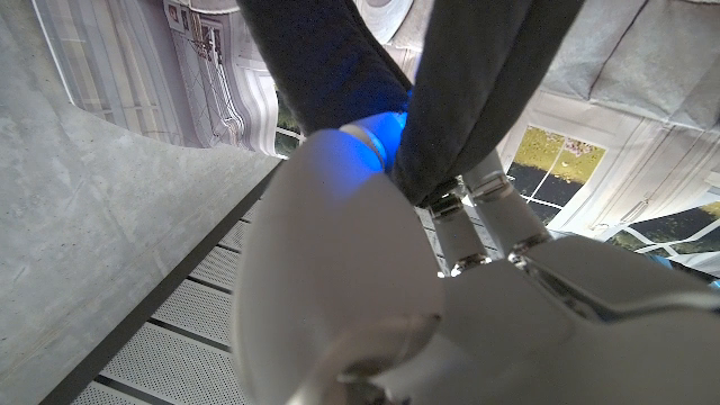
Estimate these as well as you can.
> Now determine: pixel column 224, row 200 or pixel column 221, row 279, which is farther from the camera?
pixel column 224, row 200
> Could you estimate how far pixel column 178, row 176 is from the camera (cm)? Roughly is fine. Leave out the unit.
105
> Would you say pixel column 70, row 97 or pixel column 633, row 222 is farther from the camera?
pixel column 70, row 97
